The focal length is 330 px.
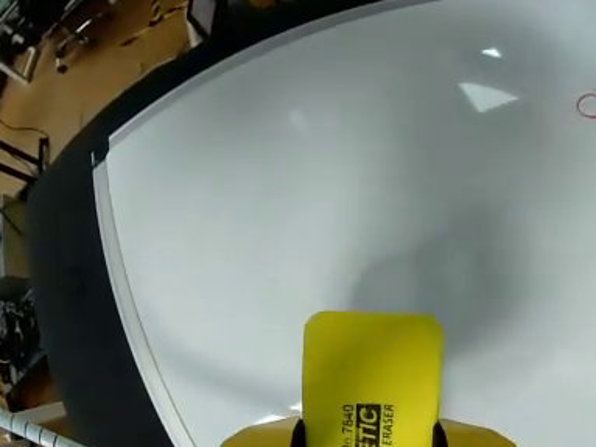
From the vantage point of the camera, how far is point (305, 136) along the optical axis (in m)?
0.204

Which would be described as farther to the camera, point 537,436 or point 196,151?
point 196,151

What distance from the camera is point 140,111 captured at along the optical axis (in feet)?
0.836

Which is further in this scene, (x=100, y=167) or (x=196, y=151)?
(x=100, y=167)

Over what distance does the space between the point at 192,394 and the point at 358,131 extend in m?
0.193

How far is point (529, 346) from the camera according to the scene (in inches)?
5.54

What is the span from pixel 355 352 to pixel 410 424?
0.031 meters

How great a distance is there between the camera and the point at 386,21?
0.220 m

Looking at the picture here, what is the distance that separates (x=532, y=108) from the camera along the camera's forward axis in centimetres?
17.6

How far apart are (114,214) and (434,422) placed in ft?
0.814

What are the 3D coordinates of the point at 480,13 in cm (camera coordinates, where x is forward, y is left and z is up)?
(20.7, -13.7, 18.9)

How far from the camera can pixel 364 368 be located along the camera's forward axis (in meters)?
0.097

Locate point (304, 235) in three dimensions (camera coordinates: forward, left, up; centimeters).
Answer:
(18.7, -0.4, -0.7)

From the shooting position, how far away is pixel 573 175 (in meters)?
0.158

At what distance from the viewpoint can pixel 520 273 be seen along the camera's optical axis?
6.02 inches

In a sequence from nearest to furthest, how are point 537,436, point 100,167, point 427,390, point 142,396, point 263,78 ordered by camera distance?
point 427,390 → point 537,436 → point 142,396 → point 263,78 → point 100,167

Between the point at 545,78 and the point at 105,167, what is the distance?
355 mm

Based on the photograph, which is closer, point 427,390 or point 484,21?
point 427,390

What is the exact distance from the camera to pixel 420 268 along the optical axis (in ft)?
0.549

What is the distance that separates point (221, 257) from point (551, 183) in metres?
0.211

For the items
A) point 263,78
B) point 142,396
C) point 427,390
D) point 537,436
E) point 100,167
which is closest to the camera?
point 427,390

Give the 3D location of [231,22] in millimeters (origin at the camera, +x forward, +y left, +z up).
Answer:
(262, 72, 188)

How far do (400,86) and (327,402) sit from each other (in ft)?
0.631
